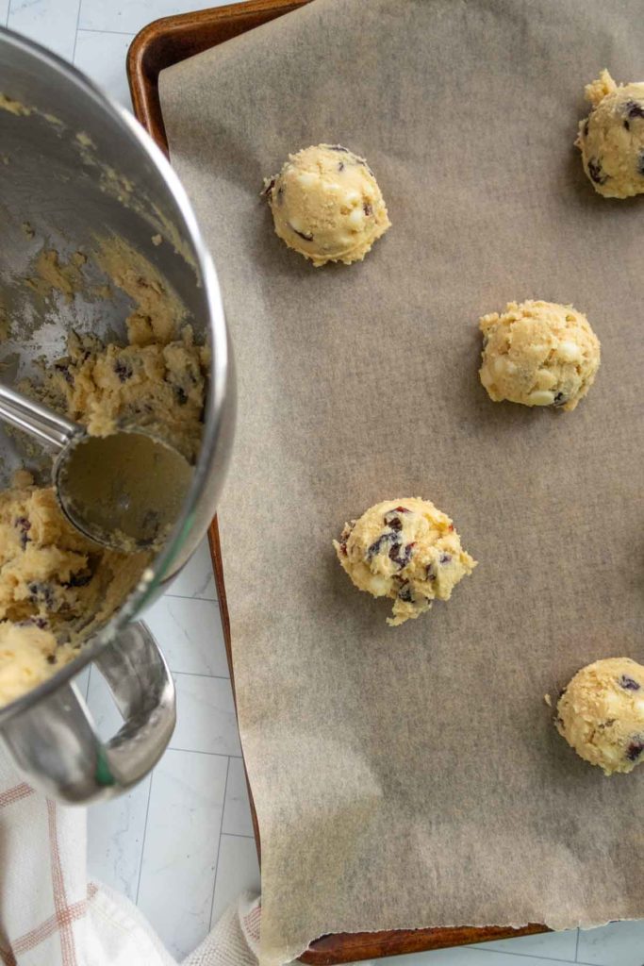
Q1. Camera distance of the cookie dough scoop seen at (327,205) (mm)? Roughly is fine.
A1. 503 mm

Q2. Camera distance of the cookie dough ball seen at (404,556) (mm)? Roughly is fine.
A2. 497 mm

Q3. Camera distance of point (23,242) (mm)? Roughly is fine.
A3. 485 mm

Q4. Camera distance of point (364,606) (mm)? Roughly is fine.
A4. 513 mm

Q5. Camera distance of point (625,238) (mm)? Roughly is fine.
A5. 525 mm

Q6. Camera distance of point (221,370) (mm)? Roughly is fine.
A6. 375 mm

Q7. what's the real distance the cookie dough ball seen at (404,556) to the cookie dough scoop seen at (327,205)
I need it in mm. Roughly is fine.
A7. 138 mm

